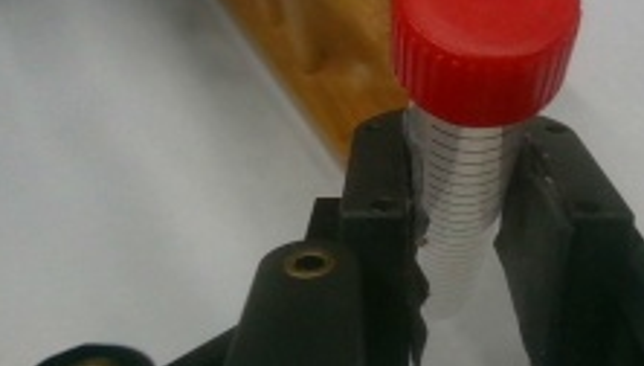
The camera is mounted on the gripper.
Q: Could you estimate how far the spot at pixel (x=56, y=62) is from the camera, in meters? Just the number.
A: 0.278
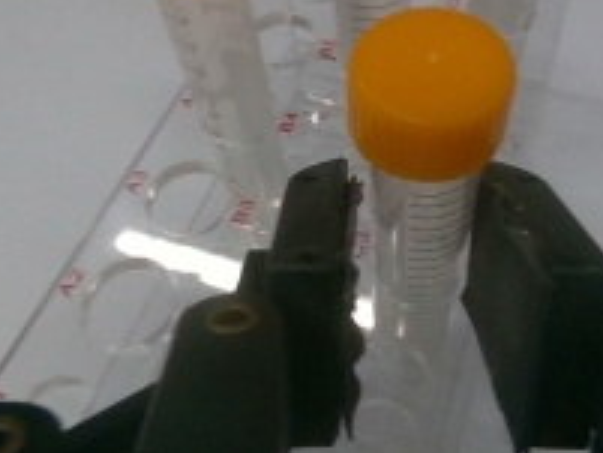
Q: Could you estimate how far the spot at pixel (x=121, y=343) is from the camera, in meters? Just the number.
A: 0.119
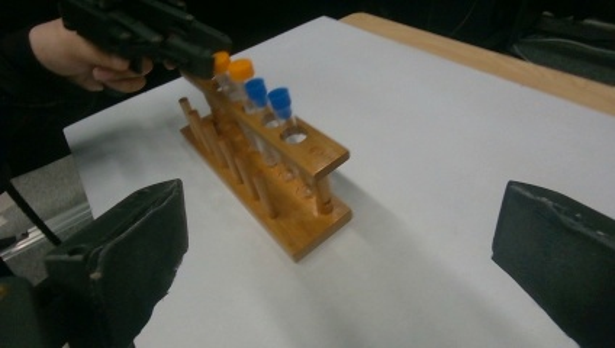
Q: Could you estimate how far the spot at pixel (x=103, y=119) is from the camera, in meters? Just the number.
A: 0.468
